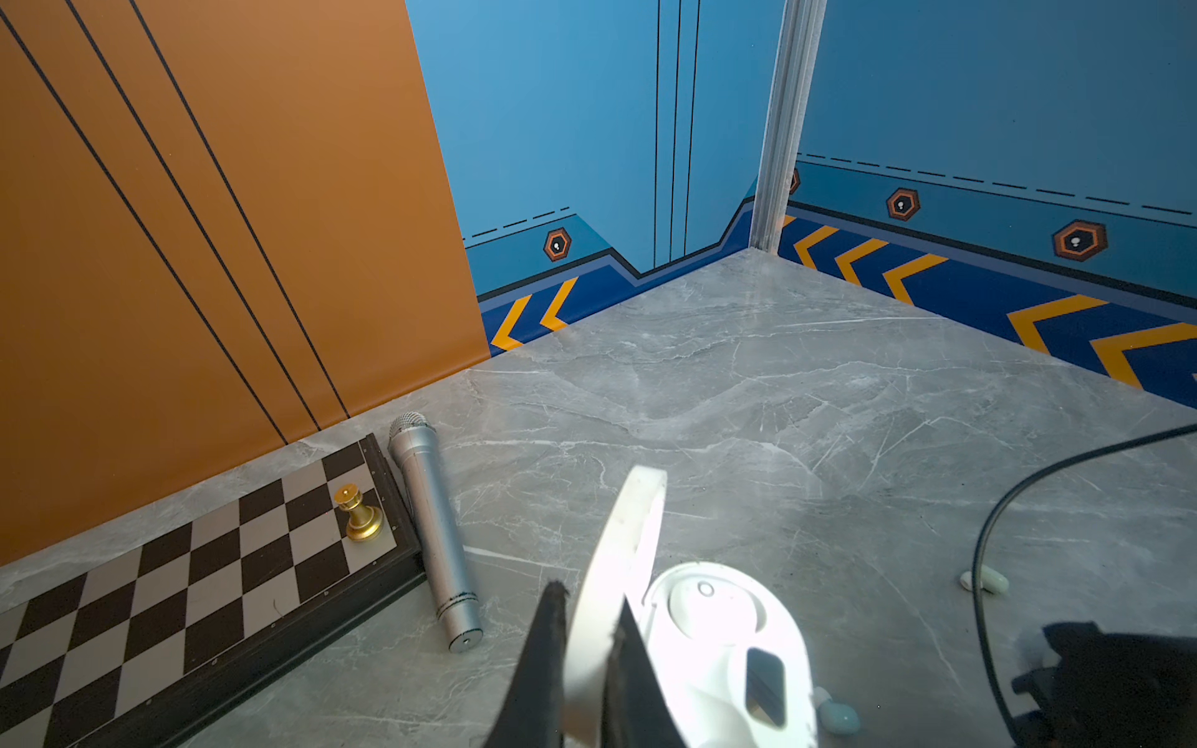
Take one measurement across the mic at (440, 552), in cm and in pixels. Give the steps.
True size: about 22.4 cm
Opposite edges: (405, 413), (465, 650)
Apparent size = sqrt((465 - 405)^2 + (650 - 413)^2) = 244 px
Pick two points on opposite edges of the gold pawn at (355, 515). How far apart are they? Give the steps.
True size: about 4.7 cm
Opposite edges: (335, 494), (374, 534)
Apparent size = sqrt((374 - 335)^2 + (534 - 494)^2) = 56 px
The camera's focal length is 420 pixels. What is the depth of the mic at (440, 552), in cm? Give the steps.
Depth = focal length * true size / apparent size = 420 * 22.4 / 244 = 38.6 cm
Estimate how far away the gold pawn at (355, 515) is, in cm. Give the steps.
Depth = focal length * true size / apparent size = 420 * 4.7 / 56 = 35.2 cm
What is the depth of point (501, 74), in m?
0.477
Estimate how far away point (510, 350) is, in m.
0.648
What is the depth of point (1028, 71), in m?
0.492
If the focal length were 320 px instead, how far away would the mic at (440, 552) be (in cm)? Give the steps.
Depth = focal length * true size / apparent size = 320 * 22.4 / 244 = 29.4 cm
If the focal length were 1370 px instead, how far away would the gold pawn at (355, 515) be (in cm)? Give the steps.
Depth = focal length * true size / apparent size = 1370 * 4.7 / 56 = 115.0 cm
